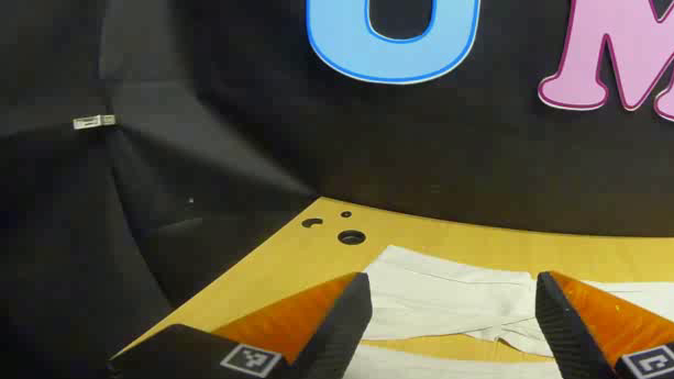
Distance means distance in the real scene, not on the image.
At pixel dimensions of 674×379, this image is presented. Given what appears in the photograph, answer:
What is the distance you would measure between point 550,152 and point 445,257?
290 millimetres

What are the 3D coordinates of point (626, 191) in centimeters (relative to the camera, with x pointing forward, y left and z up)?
(48.8, -51.8, -3.1)

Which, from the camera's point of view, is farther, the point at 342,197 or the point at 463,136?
the point at 342,197

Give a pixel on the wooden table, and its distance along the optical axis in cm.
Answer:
(457, 246), 65.0 cm

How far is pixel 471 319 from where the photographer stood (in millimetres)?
461

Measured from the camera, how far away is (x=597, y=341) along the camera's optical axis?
0.278 ft

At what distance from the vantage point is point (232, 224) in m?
0.910

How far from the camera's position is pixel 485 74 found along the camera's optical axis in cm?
47.8

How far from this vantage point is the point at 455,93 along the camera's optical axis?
0.521 metres

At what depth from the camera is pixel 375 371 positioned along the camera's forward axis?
40.1 centimetres

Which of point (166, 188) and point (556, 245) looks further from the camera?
point (166, 188)

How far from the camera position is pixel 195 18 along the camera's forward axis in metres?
0.662

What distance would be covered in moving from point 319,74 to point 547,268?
0.581m

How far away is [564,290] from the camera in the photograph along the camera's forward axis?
12.3 cm

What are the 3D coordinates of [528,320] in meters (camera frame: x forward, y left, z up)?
(0.436, -0.255, -0.235)

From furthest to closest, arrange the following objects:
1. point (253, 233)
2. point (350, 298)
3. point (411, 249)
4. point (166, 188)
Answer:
point (253, 233) > point (166, 188) > point (411, 249) > point (350, 298)

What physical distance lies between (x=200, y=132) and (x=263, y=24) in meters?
0.327

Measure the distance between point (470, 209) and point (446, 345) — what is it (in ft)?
1.140
